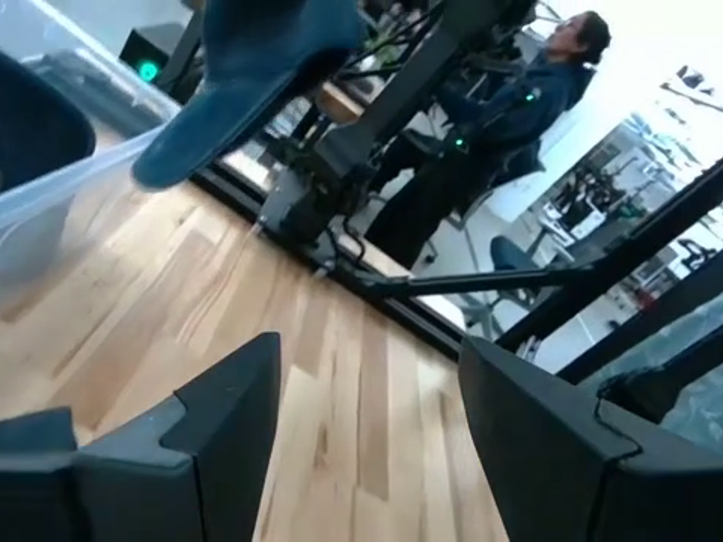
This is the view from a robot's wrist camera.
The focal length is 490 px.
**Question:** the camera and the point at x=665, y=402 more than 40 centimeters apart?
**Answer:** Yep.

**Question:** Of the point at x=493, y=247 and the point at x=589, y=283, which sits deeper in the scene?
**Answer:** The point at x=493, y=247.

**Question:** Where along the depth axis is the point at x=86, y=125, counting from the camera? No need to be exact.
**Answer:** Approx. 39 centimeters.

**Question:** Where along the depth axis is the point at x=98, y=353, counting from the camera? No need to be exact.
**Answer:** Approx. 37 centimeters.

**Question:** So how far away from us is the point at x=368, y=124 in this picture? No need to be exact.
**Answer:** Approx. 61 centimeters.

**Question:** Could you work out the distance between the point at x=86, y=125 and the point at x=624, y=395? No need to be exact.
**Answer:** Approx. 85 centimeters.

